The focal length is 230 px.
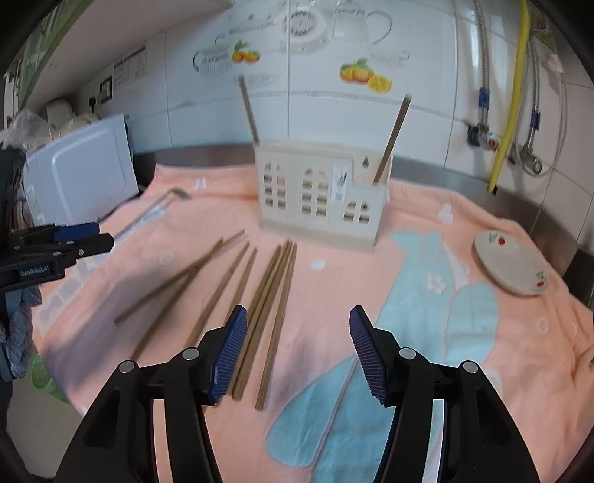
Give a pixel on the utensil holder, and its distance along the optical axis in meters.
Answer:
(319, 193), 0.302 meters

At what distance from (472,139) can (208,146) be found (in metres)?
0.575

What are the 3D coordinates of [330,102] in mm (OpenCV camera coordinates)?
(66, -287, 366)

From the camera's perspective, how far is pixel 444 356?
0.621 feet

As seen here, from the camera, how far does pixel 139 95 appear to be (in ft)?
1.359

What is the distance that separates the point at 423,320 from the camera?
0.232 m

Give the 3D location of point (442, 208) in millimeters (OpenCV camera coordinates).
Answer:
(297, -90, 390)

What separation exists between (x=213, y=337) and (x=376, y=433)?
0.164m

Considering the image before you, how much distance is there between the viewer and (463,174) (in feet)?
1.183

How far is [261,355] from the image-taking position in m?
0.204

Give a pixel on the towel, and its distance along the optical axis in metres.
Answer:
(408,230), 0.389 metres

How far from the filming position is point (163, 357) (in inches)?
7.48

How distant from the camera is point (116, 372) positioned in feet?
0.180

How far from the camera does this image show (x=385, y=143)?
38.7cm

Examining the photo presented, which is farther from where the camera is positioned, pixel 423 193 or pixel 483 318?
pixel 423 193

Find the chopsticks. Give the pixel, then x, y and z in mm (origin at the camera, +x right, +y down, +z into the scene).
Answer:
[224,284], at (-91, 40, 279)

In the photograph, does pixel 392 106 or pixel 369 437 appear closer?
pixel 369 437

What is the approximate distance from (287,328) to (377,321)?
101 mm

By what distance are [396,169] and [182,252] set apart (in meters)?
0.408

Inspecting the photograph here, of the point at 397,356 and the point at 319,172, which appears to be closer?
the point at 397,356
